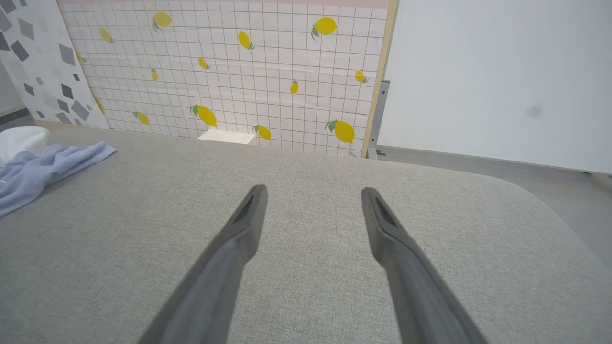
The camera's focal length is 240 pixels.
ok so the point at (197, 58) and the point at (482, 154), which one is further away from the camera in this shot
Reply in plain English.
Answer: Ranking the point at (197, 58) and the point at (482, 154) by depth, the farther comes out as the point at (482, 154).
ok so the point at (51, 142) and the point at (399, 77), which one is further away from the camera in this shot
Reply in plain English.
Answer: Ranking the point at (51, 142) and the point at (399, 77) by depth, the farther comes out as the point at (399, 77).
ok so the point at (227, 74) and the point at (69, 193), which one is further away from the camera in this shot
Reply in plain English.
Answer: Ranking the point at (227, 74) and the point at (69, 193) by depth, the farther comes out as the point at (227, 74).
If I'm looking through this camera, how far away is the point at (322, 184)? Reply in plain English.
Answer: The point at (322, 184) is at a depth of 35.1 centimetres.
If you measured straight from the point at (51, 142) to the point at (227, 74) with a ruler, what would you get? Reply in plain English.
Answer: distance from the point at (51, 142) to the point at (227, 74) is roughly 56.3 centimetres
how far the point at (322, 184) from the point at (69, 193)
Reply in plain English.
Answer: The 3D distance between the point at (322, 184) and the point at (69, 193) comes to 35.3 centimetres.
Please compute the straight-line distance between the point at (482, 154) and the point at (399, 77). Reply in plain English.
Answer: Taking depth into account, the point at (482, 154) and the point at (399, 77) are 52.3 centimetres apart.
